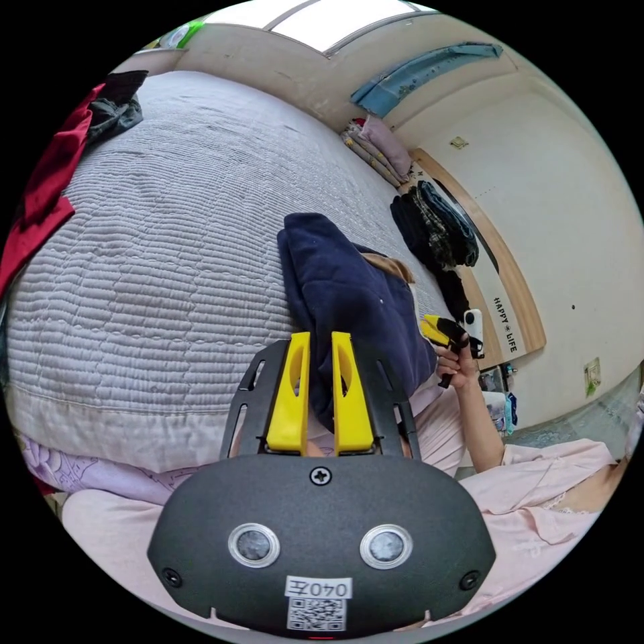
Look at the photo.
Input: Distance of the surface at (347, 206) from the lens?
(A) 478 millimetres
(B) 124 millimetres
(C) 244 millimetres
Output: (A)
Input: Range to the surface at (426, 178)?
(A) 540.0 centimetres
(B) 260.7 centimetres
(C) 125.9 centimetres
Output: (C)
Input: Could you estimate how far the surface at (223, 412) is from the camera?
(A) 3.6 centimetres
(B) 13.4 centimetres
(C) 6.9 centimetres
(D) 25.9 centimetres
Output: (B)
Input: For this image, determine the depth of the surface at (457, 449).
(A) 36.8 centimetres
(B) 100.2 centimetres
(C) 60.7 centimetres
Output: (A)
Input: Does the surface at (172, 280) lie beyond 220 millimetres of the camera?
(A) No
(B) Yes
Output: (A)
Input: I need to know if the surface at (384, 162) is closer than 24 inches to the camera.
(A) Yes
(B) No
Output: (B)
